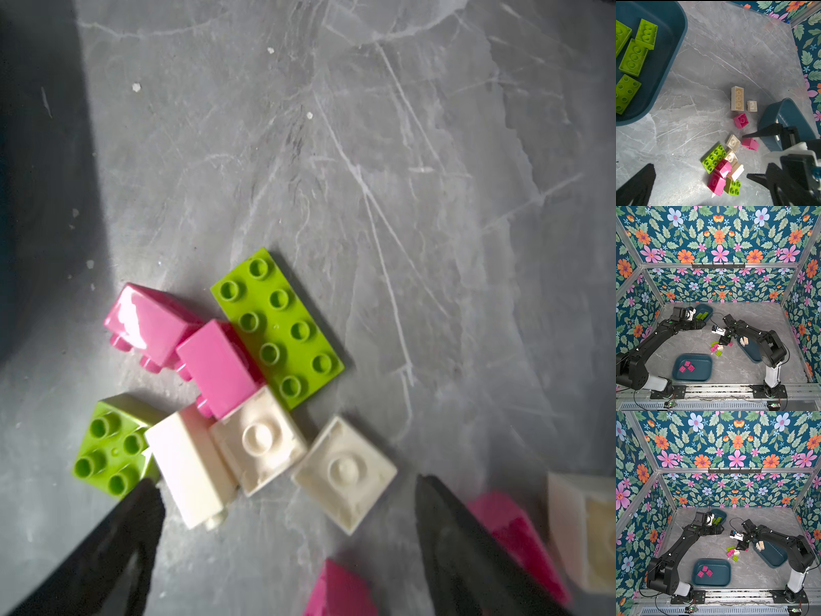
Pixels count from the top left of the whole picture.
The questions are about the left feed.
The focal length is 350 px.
Ignoring sideways offset, the cream square at pixel (345, 472) is ahead of the fingertips along the gripper's pointing direction by 3.8 centimetres.
To point right at the stray pink brick at pixel (514, 527), the image-frame shift for the gripper is down.
The gap between the jaw tips and the long green brick at pixel (277, 327) is about 7.3 centimetres.
The lateral move that lines the hand up with the cream square at pixel (345, 472) is 2.8 centimetres right.
Straight-line range from the fingertips to the square green brick at pixel (116, 453): 9.1 centimetres.
Relative to my fingers, the stray pink brick at pixel (514, 527) is on my right.
The along-axis distance from the fingertips to the stray pink brick at pixel (514, 527) works out to 1.5 centimetres.
